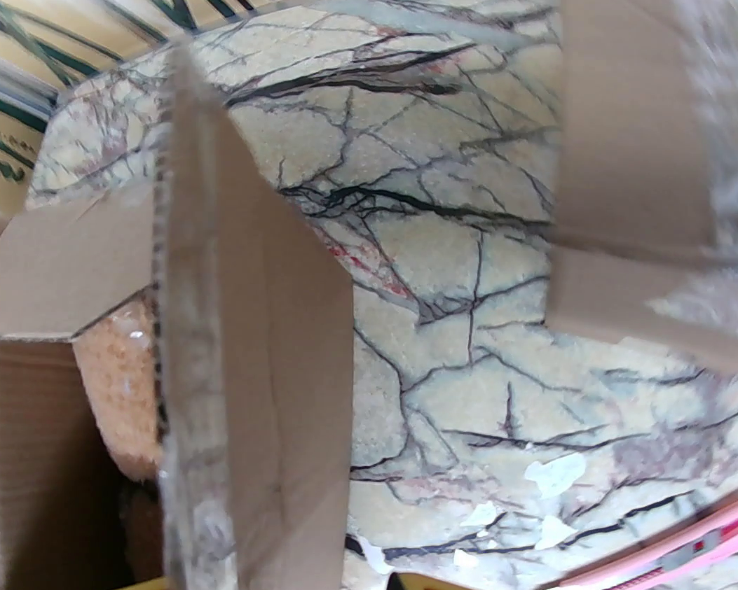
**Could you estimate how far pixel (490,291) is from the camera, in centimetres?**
27.2 centimetres.

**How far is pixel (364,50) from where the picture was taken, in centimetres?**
33.4 centimetres.

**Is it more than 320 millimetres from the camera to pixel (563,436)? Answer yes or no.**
No.

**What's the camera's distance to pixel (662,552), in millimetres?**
203 millimetres.

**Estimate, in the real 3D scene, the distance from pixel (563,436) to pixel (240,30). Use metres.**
0.431 metres.

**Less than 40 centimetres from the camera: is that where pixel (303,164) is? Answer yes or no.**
Yes.

